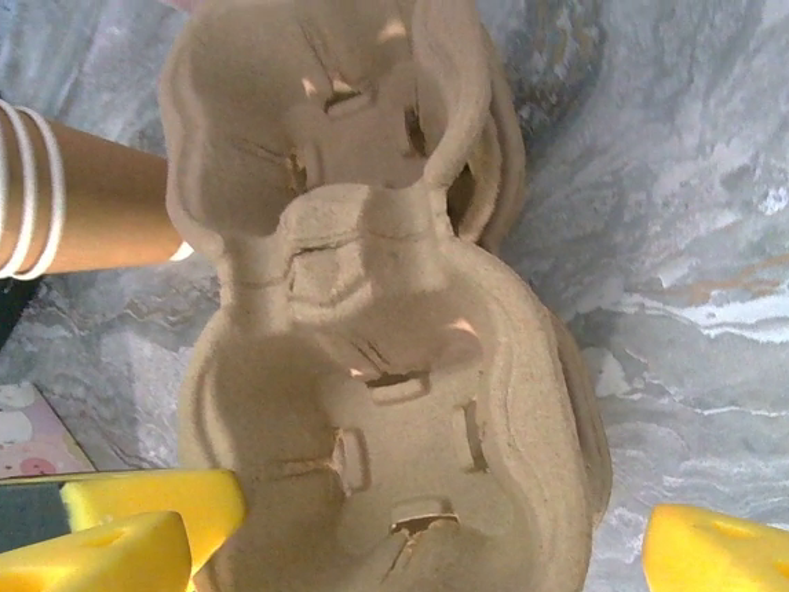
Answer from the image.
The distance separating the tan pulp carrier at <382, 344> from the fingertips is 71 millimeters.
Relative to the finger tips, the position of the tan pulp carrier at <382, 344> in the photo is higher.
